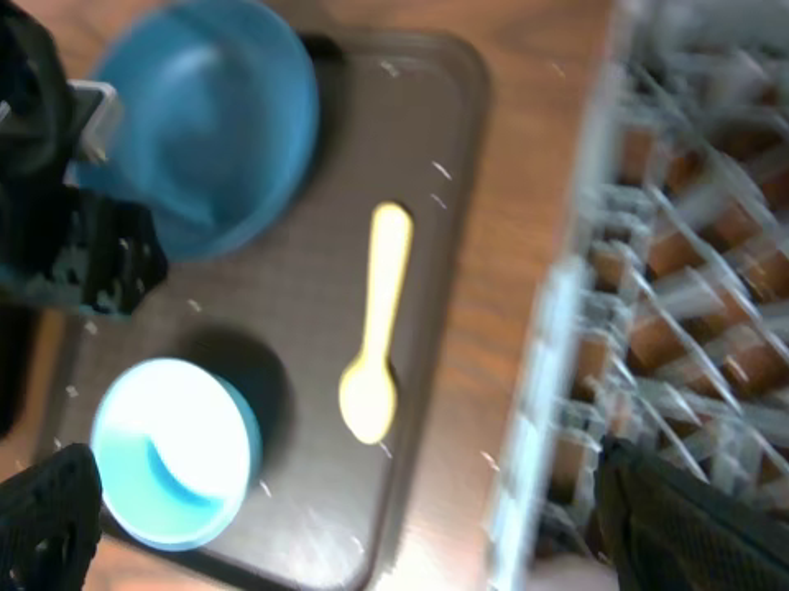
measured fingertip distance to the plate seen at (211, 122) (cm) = 39.2
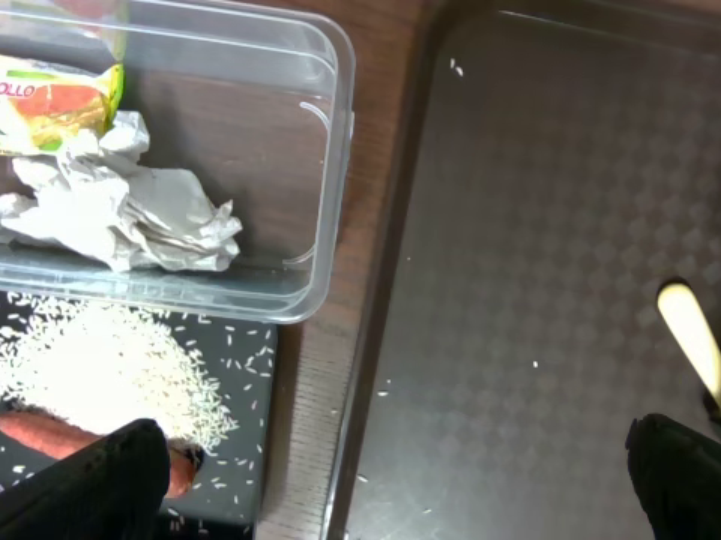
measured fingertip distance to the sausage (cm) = 31.0
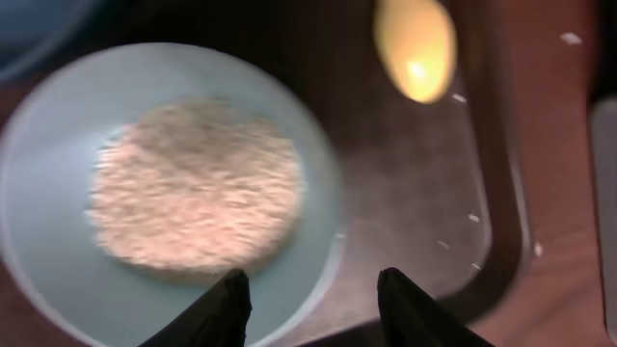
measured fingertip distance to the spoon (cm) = 11.5
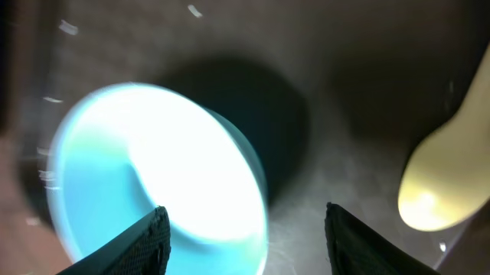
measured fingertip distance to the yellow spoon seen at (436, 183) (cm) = 9.4
